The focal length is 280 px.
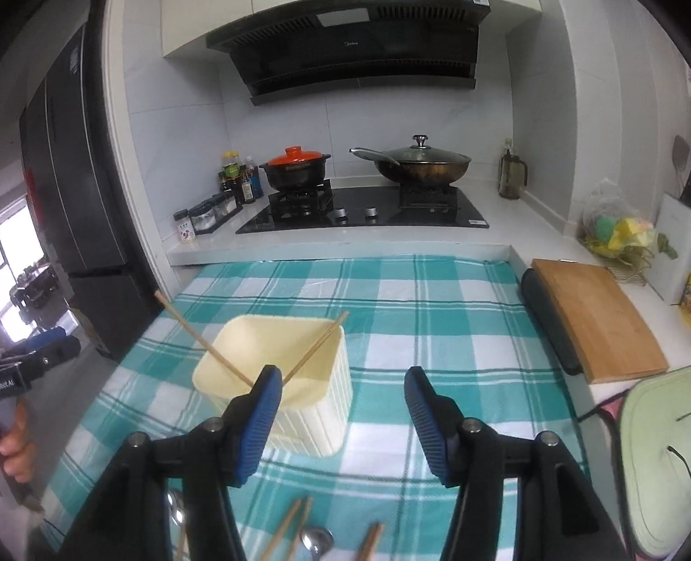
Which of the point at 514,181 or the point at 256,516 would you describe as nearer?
the point at 256,516

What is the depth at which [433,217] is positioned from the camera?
74.5cm

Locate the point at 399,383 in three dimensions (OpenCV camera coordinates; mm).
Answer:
(79, 149, 378)

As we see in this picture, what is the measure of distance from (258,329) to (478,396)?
0.32 meters

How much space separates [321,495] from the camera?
248 mm

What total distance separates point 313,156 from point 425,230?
0.45 meters

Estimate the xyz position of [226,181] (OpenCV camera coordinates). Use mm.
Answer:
(-502, -426, 1045)

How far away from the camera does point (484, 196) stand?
0.93 m

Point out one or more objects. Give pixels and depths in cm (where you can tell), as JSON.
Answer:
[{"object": "desk", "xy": [437, 310], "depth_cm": 50.5}, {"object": "white counter", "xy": [541, 229], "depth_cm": 65.6}, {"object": "glass lid", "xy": [422, 153]}, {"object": "black gas hob", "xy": [365, 213], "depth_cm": 77.6}, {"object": "orange lid", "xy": [294, 157], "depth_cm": 83.4}, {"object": "black extractor hood", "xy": [356, 44]}]

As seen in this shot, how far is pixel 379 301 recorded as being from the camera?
54.8 cm

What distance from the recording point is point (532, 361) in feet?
1.21

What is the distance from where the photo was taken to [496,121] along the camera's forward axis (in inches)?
34.54

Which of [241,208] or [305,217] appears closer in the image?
[305,217]

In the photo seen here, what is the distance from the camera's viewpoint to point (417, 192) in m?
0.81

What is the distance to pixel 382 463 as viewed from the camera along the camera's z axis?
27.8 cm

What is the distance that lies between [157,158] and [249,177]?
0.46 m

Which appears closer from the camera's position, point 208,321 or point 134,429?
point 134,429

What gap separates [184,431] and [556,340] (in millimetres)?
602
